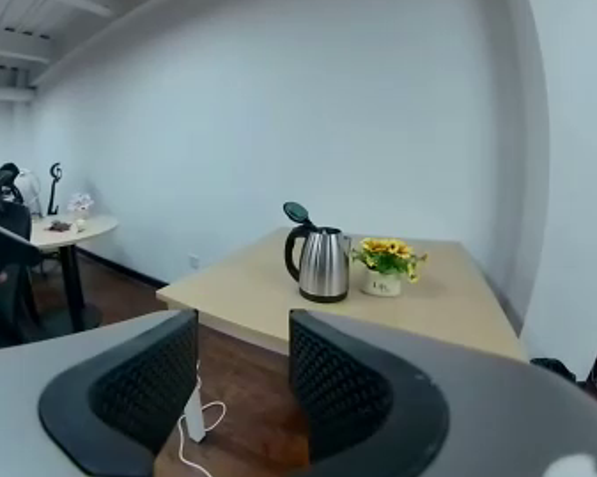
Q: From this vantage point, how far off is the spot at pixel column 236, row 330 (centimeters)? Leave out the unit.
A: 69
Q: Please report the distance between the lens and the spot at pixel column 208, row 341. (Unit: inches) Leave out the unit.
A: 68
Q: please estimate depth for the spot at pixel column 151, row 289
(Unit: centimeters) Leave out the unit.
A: 238
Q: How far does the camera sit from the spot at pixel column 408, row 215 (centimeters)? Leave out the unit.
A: 143
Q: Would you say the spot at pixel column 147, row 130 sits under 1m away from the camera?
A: No
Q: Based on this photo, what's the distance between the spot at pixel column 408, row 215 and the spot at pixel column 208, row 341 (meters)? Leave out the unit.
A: 1.45
